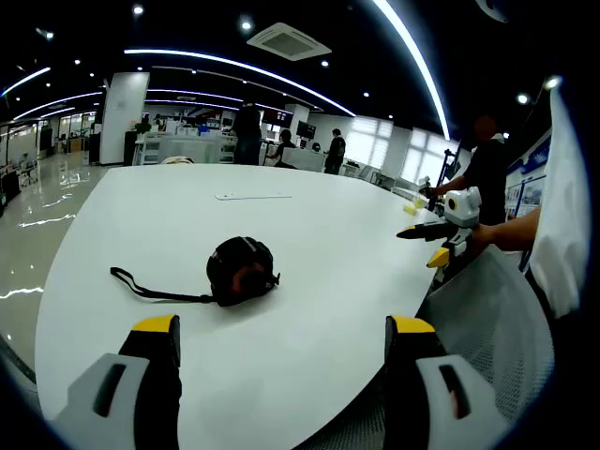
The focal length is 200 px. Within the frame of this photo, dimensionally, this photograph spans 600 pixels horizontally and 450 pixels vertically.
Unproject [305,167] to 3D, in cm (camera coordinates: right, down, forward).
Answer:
(16.9, -81.8, 251.5)

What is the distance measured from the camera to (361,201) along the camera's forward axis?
1.04 metres

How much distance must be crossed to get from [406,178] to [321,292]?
6214mm

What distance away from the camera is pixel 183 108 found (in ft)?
16.26

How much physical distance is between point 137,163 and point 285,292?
353.6 cm

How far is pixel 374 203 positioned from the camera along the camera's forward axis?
3.507 feet

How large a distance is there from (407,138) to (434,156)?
1.06 m

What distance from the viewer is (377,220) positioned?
0.77 metres

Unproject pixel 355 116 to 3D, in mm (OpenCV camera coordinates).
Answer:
(2311, -4105, 6101)

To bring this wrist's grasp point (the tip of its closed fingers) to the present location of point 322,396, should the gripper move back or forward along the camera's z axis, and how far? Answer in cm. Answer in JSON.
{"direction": "forward", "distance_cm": 3.5}

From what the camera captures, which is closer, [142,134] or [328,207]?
[328,207]

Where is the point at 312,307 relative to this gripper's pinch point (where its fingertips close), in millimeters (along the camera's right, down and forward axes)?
(26, 57, 158)

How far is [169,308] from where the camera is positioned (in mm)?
203

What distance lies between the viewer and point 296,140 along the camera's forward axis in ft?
15.48

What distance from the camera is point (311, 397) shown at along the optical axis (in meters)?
0.15

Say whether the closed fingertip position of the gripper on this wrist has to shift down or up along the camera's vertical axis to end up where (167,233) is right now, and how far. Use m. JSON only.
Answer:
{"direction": "up", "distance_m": 0.049}

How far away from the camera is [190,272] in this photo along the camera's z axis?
0.27 m

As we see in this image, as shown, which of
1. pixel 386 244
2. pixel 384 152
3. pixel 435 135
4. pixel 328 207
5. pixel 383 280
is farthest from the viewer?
pixel 384 152

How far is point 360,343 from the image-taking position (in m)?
0.22

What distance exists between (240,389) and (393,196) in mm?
1846

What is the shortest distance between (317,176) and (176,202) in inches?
44.20

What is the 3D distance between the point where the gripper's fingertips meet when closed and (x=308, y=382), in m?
0.12

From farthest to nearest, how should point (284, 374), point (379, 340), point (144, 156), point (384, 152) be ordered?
point (384, 152) > point (144, 156) > point (379, 340) > point (284, 374)

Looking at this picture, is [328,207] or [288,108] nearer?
[328,207]

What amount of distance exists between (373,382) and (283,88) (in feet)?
21.96

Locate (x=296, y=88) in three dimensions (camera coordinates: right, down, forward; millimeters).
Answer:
(140, -4457, 5113)
